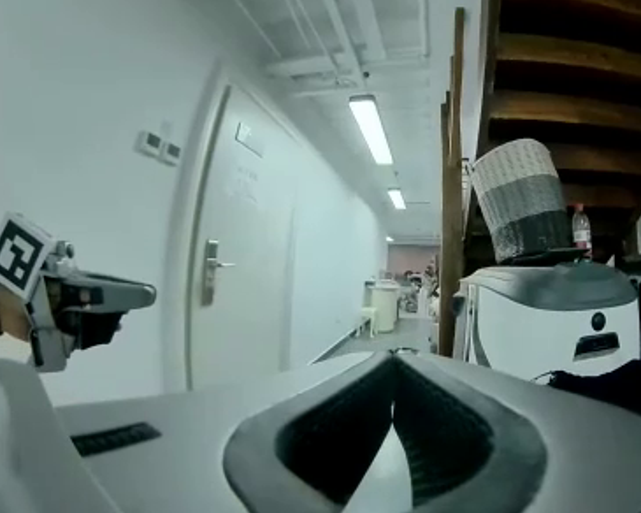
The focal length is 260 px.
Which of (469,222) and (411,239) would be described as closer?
(469,222)

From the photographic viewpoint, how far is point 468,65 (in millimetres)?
1072

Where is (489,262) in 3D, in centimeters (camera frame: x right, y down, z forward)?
(112.9, 7.1, 156.1)

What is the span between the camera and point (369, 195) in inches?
155.98

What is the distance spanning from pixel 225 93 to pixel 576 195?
7.004 feet

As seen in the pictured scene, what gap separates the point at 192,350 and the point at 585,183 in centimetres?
238.5

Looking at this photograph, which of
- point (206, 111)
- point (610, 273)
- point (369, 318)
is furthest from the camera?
point (369, 318)

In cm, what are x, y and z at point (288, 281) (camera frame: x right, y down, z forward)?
(-25.5, 20.5, 220.2)

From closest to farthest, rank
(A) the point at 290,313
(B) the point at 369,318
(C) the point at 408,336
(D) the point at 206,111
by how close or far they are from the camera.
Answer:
(D) the point at 206,111, (A) the point at 290,313, (C) the point at 408,336, (B) the point at 369,318

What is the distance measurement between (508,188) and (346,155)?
8.803 feet

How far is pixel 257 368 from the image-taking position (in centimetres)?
183.1

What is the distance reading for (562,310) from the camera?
502 mm

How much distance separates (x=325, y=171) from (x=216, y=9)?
1764 mm

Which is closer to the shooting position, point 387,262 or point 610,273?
point 610,273

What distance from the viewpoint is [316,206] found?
2.57 metres

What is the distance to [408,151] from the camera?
9.583 feet

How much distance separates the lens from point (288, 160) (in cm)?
202.7

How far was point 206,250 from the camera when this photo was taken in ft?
4.53

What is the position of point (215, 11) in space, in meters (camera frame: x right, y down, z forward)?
(-0.670, -1.267, 1.108)

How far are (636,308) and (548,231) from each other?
0.38 metres

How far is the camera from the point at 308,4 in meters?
1.18

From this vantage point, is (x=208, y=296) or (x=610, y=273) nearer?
(x=610, y=273)

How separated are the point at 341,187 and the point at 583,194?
249.7cm
